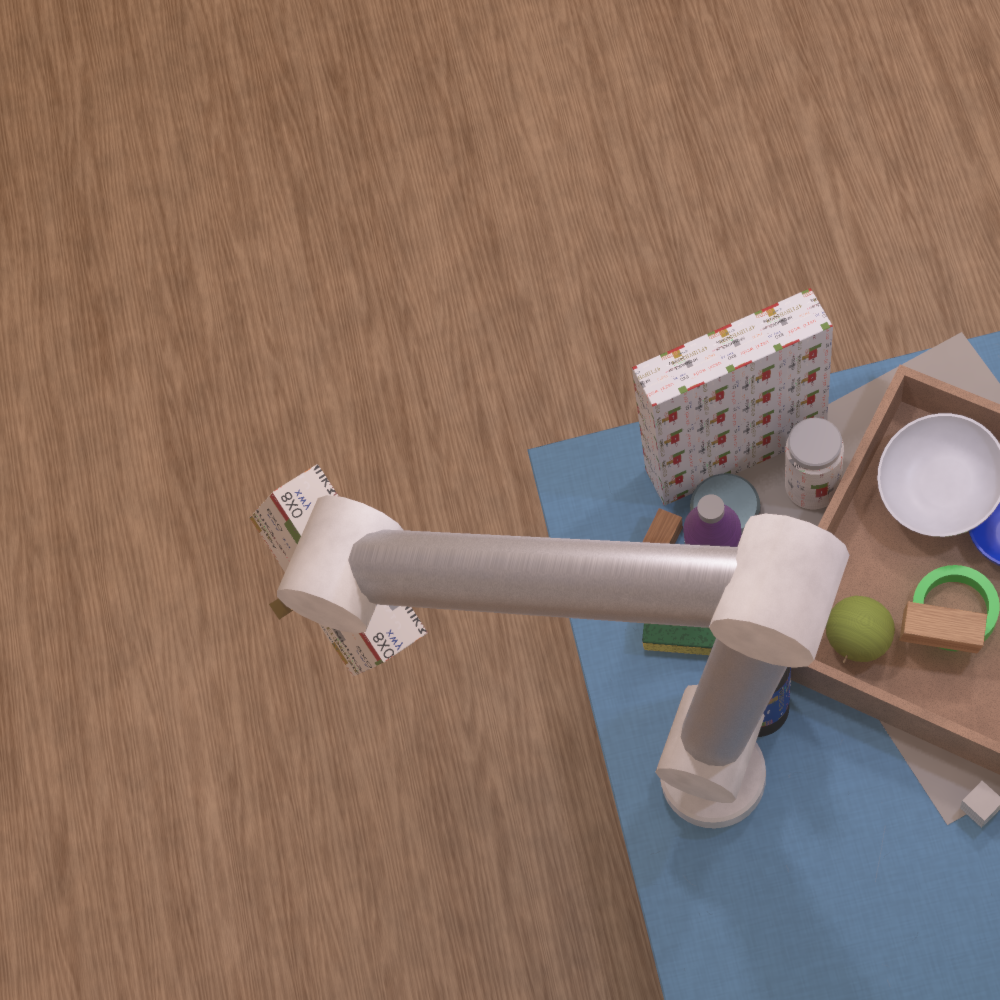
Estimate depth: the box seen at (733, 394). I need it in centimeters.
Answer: 234 centimeters.
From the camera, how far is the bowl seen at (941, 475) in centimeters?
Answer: 246 centimeters.
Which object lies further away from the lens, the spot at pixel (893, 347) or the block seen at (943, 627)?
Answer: The spot at pixel (893, 347).
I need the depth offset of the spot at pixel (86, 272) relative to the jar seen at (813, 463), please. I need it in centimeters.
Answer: 120 centimeters.
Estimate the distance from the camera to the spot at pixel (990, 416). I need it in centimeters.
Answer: 247 centimeters.
